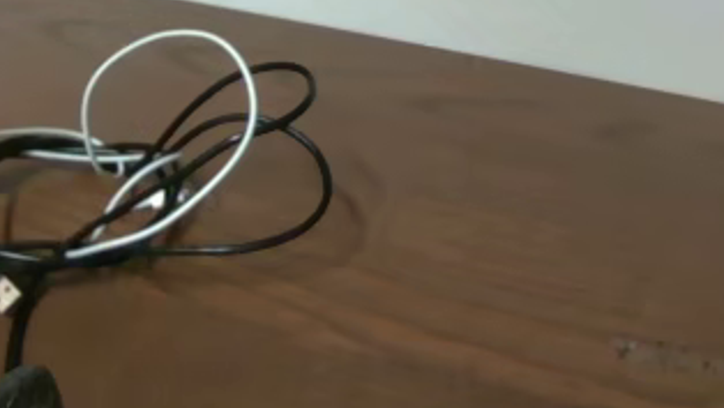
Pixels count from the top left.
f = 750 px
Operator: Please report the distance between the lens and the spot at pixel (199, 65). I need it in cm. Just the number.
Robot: 55.4
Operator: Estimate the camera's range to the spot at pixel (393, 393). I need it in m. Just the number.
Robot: 0.316
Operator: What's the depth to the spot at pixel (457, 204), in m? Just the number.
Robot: 0.429
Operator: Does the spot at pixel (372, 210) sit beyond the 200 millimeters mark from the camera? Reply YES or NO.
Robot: YES
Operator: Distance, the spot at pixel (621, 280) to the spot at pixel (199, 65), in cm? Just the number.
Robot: 33.7
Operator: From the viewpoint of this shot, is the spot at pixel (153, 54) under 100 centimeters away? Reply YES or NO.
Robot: YES
